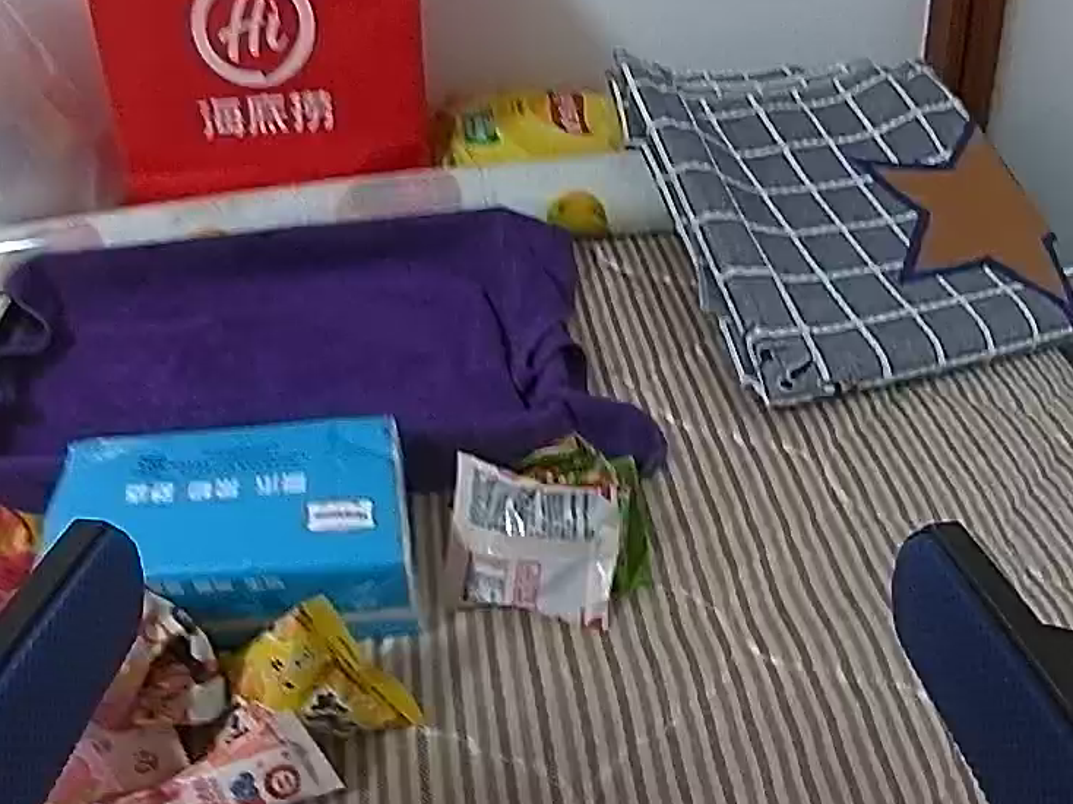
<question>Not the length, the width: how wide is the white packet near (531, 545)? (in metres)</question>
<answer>0.071 metres.</answer>
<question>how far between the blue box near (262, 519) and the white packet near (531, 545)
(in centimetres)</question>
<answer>11.0 centimetres.</answer>
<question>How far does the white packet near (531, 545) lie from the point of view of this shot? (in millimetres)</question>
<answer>360 millimetres.</answer>
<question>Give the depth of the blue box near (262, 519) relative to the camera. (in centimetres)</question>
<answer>33.8 centimetres.</answer>
